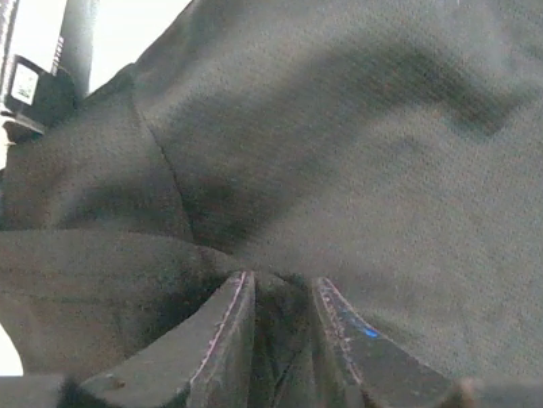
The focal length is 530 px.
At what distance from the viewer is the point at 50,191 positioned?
13.7 centimetres

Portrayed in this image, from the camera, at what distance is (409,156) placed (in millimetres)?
161

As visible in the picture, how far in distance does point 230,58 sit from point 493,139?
85mm

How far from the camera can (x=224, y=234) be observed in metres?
0.155

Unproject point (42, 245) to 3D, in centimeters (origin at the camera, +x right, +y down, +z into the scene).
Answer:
(-5.8, 1.1, 13.6)

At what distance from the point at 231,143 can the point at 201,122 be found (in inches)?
0.42

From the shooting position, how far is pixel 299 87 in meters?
0.144

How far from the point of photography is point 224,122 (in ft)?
0.466

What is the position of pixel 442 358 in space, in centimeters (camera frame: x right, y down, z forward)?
(5.2, 4.7, 15.8)

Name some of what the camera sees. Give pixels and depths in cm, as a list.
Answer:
- sleeve (80,179): 13.5 cm

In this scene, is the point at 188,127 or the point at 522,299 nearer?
the point at 188,127

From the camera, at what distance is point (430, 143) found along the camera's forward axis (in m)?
0.161

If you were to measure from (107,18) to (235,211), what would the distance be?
7.1 cm

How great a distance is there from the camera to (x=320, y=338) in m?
0.108

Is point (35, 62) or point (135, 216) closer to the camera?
point (35, 62)

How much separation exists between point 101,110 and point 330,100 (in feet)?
0.202

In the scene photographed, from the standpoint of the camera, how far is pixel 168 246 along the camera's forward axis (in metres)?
0.142

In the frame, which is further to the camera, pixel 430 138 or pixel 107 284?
pixel 430 138
